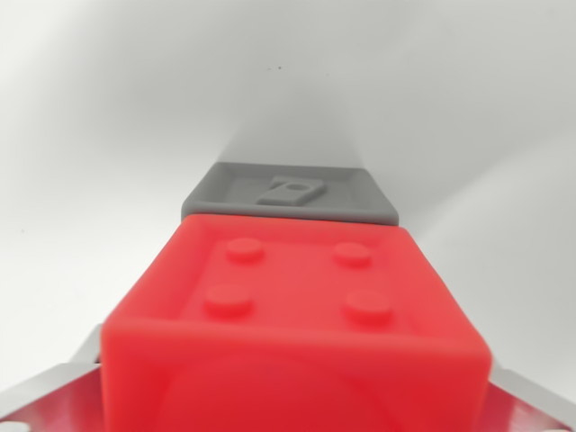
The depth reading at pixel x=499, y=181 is 6.4 in.
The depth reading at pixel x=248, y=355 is 2.5 in.
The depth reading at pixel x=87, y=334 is 7.2 in.
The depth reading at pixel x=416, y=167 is 6.4 in.
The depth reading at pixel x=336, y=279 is 3.2 in.
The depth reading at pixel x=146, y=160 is 6.4 in.
